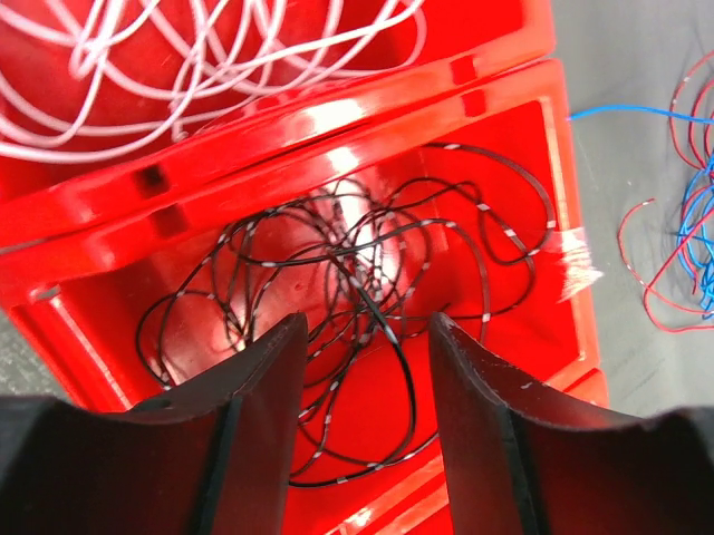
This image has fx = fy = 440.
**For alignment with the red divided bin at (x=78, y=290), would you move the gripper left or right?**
The answer is left.

